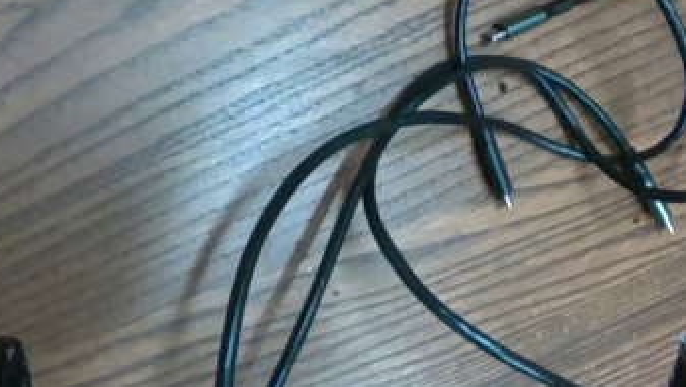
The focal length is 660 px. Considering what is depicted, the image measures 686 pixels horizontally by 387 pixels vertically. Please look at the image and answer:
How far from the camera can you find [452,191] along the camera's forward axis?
0.275 meters

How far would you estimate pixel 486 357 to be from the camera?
27.7cm

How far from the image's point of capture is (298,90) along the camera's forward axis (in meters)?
0.260

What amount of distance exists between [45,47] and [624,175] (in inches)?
9.64

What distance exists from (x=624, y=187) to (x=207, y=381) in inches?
7.76

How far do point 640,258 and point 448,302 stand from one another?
3.76 inches

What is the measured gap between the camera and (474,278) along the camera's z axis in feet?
0.907

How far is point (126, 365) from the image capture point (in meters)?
0.243

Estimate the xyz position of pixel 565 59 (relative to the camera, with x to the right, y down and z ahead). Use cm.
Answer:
(10.0, -6.0, 28.9)

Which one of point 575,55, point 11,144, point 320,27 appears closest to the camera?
point 11,144

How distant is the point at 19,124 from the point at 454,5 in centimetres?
17.7

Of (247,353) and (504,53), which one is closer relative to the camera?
(247,353)

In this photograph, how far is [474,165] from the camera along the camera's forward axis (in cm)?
27.7

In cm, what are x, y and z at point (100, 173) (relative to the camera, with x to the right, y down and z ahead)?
(-8.8, -0.8, 24.1)

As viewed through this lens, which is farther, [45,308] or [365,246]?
[365,246]

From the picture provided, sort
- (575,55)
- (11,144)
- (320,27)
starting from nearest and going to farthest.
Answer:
(11,144), (320,27), (575,55)

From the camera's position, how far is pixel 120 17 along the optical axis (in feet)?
0.799

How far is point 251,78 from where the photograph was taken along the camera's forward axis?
0.837ft

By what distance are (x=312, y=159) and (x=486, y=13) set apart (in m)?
0.101

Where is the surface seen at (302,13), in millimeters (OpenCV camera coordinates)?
(-16, -72, 260)

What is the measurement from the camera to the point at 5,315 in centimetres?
23.3

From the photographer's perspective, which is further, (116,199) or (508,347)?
(508,347)

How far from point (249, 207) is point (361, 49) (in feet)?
0.256
